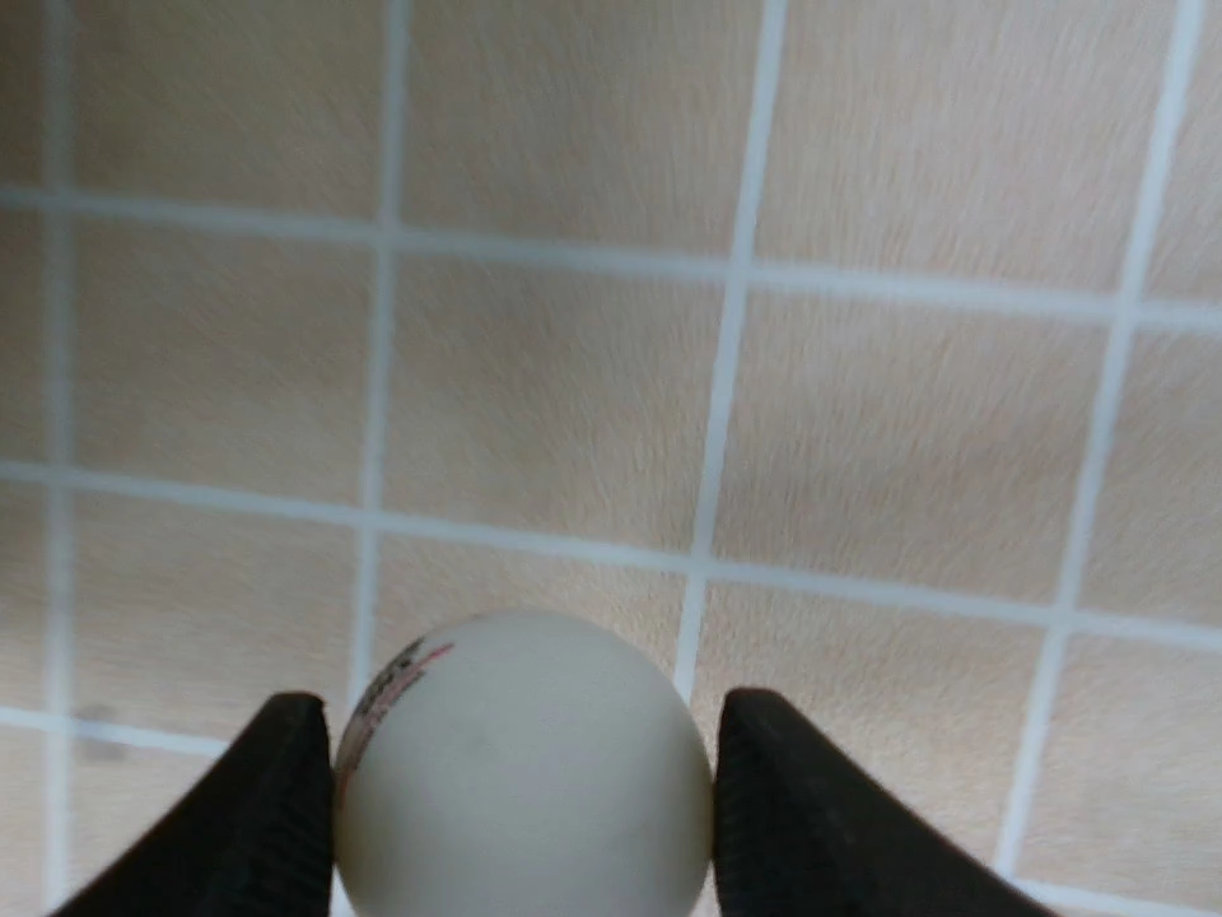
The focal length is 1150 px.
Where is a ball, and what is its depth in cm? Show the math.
Location: (522, 794)
Edge pixels: (336, 764), (708, 764)
Apparent size = 708 - 336 = 372 px
Physical size ≈ 3.7 cm
Depth = focal length * physical size / apparent size = 1150 * 3.7 / 372 = 11.4 cm
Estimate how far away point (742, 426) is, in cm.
15.5
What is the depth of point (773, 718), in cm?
10.5
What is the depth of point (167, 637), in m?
0.175
